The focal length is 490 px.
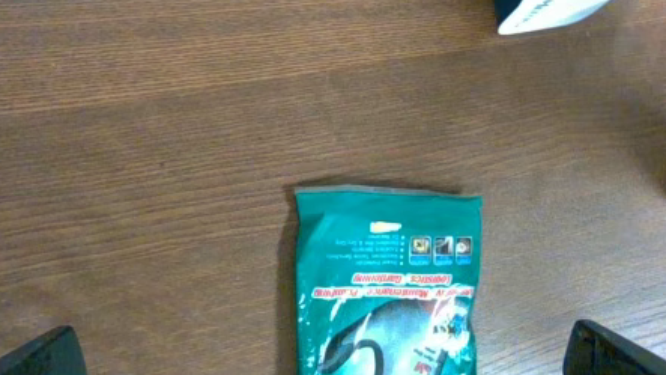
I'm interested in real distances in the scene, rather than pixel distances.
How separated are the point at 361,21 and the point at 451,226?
165 mm

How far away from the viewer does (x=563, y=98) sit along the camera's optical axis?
40.4 cm

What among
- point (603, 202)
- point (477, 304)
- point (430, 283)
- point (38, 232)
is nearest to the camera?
point (38, 232)

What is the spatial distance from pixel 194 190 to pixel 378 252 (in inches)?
5.20

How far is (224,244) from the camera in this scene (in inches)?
13.08

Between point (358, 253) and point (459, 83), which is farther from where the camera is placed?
point (459, 83)

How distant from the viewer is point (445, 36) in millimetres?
380

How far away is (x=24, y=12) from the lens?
308 millimetres

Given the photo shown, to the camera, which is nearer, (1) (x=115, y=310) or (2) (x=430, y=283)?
(1) (x=115, y=310)

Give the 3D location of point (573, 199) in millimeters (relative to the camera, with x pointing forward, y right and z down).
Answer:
(401, 197, 10)

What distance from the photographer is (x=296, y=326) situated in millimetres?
341

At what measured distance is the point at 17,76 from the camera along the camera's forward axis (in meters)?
0.306

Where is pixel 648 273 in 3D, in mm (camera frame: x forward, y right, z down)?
(416, 269, 73)

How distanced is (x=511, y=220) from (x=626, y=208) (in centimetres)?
11.1

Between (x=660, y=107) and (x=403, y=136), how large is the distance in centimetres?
24.6

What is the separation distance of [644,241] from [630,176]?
5.6cm

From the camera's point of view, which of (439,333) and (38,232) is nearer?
(38,232)

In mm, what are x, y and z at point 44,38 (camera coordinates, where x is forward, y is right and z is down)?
(311, -187, -97)

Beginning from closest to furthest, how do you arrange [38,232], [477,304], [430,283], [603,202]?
[38,232], [430,283], [477,304], [603,202]

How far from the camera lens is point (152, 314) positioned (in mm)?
319

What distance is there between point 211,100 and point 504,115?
0.228m

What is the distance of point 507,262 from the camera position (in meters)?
0.384

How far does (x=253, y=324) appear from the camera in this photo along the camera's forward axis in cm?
33.4
